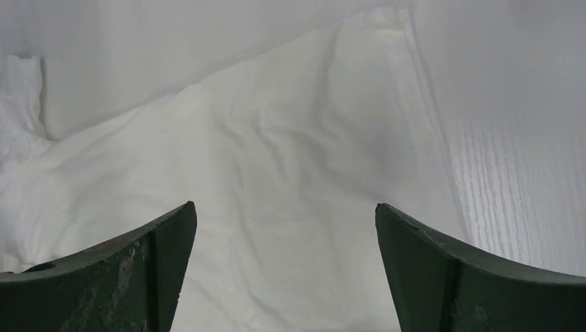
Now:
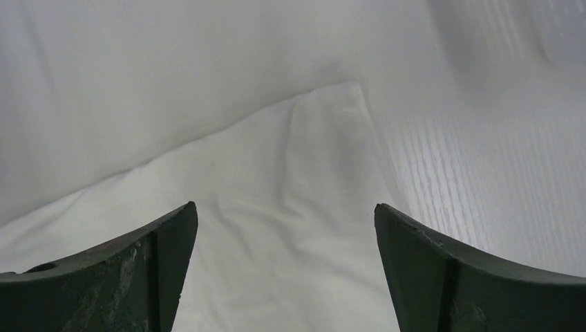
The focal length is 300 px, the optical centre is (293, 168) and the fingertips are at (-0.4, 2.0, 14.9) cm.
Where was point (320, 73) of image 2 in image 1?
out of view
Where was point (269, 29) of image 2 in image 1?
out of view
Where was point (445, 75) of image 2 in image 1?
out of view
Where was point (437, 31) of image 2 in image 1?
out of view
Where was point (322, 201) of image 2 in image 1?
[359, 122]
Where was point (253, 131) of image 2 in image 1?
[299, 52]
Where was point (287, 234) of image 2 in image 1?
[321, 153]
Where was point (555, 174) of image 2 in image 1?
out of view
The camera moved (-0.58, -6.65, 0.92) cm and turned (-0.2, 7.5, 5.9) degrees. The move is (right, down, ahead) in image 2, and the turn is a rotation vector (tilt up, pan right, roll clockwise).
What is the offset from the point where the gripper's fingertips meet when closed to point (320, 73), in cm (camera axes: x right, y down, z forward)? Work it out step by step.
Match in image 1: out of view, so can't triangulate
Depth ≈ 22.5 cm
Right of the camera = (x - centre x) * depth / focal length = (320 - 293) * 22.5 / 300 = 2.0 cm
Down from the camera = (y - centre y) * depth / focal length = (73 - 168) * 22.5 / 300 = -7.1 cm
Offset = (right, down, depth) - fingertips = (2.0, -7.1, 22.5) - (-0.4, 2.0, 14.9) = (2.4, -9.1, 7.6) cm
Between the fingers? no
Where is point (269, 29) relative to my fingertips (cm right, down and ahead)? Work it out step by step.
Match in image 1: out of view, so can't triangulate
Depth ≈ 23.0 cm
Right of the camera = (x - centre x) * depth / focal length = (269 - 293) * 23.0 / 300 = -1.8 cm
Down from the camera = (y - centre y) * depth / focal length = (29 - 168) * 23.0 / 300 = -10.7 cm
Offset = (right, down, depth) - fingertips = (-1.8, -10.7, 23.0) - (-0.4, 2.0, 14.9) = (-1.4, -12.7, 8.1) cm
Between the fingers? no
